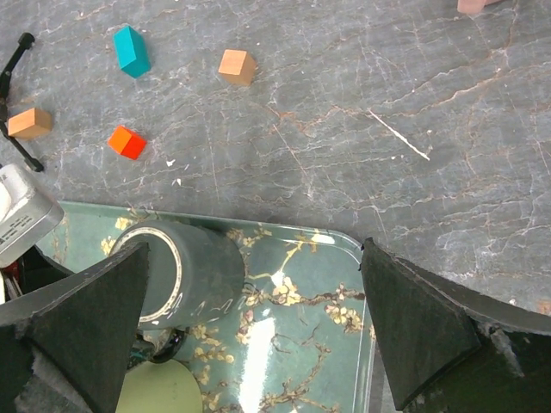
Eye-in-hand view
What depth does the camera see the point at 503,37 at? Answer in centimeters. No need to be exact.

30 cm

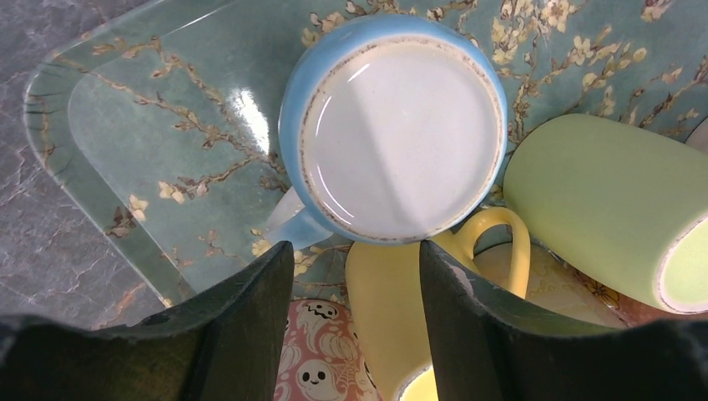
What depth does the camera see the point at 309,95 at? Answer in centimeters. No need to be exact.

11 cm

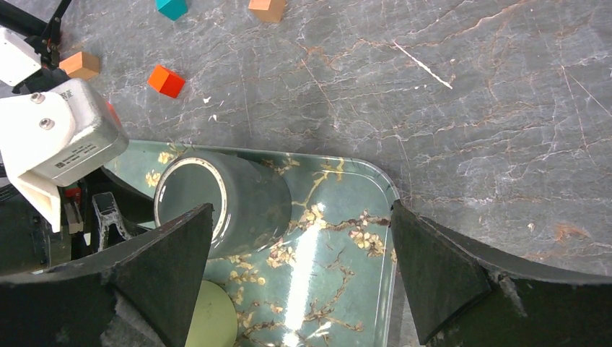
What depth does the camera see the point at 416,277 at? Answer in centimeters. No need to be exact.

11 cm

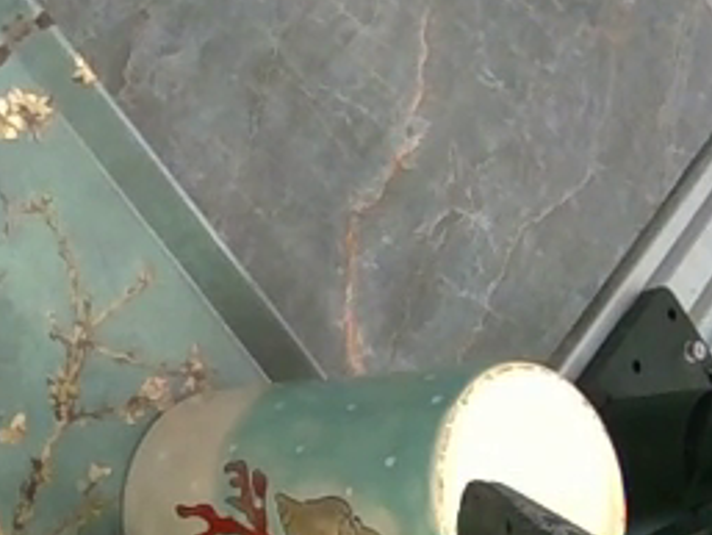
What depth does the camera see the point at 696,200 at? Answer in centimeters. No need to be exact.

66 cm

